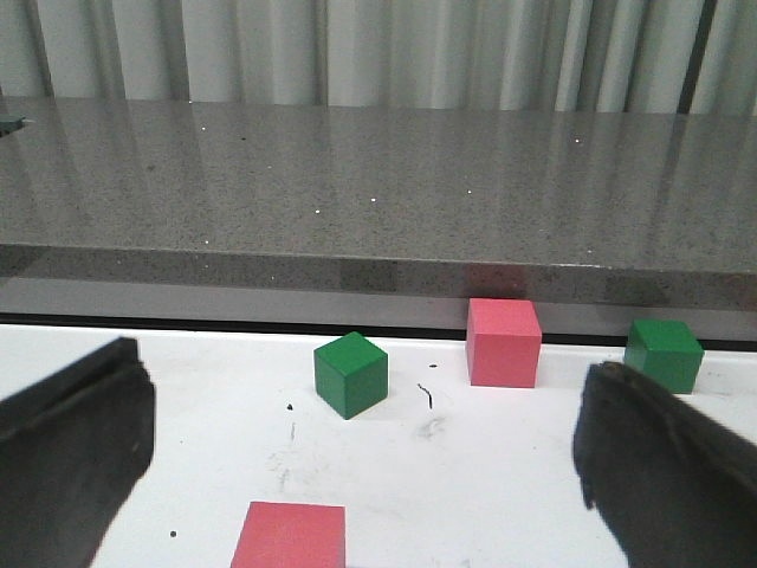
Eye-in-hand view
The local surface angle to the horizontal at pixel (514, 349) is 90 deg.
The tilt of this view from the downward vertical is 59 deg.
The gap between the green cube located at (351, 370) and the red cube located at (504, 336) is 7.9 centimetres.
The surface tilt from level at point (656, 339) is 3 deg.
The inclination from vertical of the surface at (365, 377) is 2 deg.
